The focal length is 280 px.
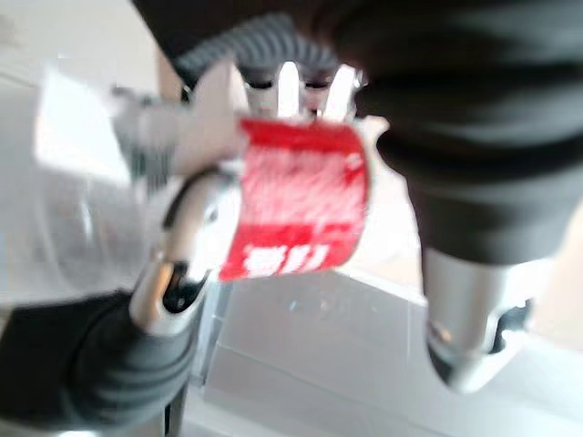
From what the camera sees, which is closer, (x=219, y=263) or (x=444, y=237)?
(x=444, y=237)

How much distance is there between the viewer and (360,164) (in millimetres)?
99

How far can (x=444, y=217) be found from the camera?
6.5 cm

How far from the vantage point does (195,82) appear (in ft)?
0.324

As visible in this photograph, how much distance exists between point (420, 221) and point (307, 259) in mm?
45

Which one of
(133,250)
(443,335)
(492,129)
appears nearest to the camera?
(492,129)

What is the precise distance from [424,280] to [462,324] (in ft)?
0.047

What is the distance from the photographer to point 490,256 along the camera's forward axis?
0.211 ft

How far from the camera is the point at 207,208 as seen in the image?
83 mm

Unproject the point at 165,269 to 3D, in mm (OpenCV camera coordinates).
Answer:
(-44, 12, 96)

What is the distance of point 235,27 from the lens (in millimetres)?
70

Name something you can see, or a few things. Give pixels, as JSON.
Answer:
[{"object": "red label", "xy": [301, 209]}]

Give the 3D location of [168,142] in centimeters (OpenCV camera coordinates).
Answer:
(-4.5, -3.2, 10.0)

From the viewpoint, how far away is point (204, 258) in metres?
0.092

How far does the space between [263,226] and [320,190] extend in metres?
0.022

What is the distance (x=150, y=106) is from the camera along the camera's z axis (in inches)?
4.03

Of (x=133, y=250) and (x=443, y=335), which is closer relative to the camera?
(x=443, y=335)

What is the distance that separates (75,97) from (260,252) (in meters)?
0.082
